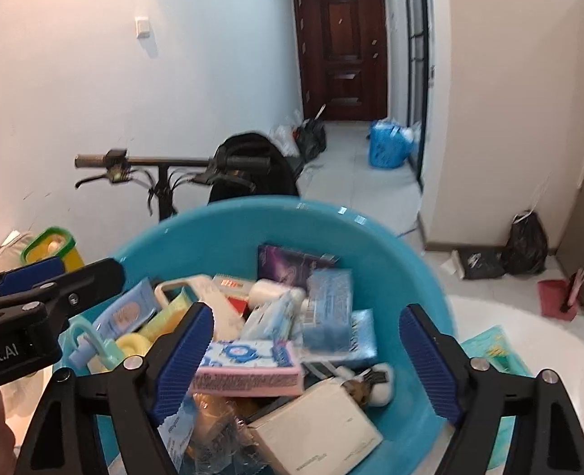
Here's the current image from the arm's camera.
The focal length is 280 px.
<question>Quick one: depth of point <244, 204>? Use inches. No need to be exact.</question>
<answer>In this image, the depth of point <244, 204> is roughly 13 inches.</answer>
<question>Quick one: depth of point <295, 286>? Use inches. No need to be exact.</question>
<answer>In this image, the depth of point <295, 286> is roughly 12 inches.</answer>
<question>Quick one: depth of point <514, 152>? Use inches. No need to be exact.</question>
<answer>In this image, the depth of point <514, 152> is roughly 37 inches.</answer>
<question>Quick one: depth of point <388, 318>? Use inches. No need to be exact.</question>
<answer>In this image, the depth of point <388, 318> is roughly 9 inches.</answer>
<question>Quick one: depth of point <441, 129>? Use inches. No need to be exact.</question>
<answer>In this image, the depth of point <441, 129> is roughly 42 inches.</answer>
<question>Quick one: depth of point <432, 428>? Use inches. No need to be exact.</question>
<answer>In this image, the depth of point <432, 428> is roughly 4 inches.</answer>
